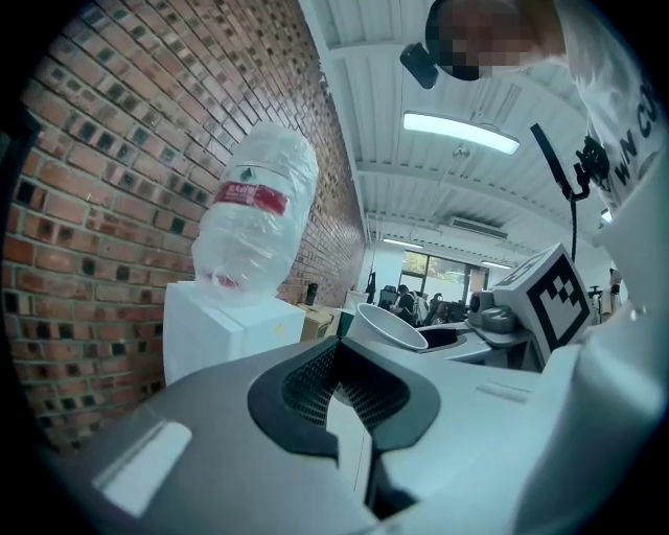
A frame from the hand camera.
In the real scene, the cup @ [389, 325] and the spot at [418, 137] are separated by 2.40m, point to point.
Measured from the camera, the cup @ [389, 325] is 0.16m away.
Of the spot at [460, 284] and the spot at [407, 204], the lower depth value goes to the spot at [407, 204].
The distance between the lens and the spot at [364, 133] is 1.73m.
